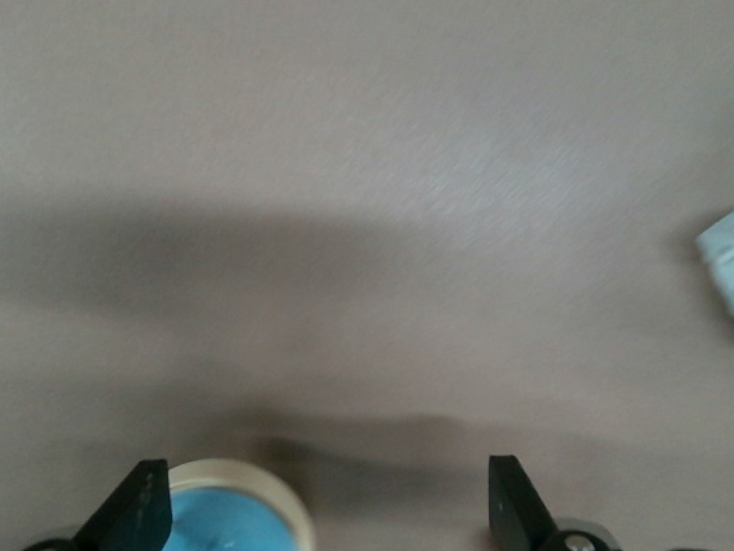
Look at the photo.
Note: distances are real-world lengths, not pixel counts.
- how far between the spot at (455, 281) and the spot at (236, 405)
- Straight line: 8.0 cm.
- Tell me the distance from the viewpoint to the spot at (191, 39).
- About 16.1 cm from the camera.
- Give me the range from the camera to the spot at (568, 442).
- 17.7 cm from the camera.
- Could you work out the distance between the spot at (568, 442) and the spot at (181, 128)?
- They're about 15.8 cm apart.
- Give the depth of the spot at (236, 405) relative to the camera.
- Roughly 17.3 cm.
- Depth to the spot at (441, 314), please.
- Maybe 17.2 cm.
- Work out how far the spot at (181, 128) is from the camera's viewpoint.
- That's 16.4 cm.
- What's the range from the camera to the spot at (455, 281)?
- Looks like 17.1 cm.
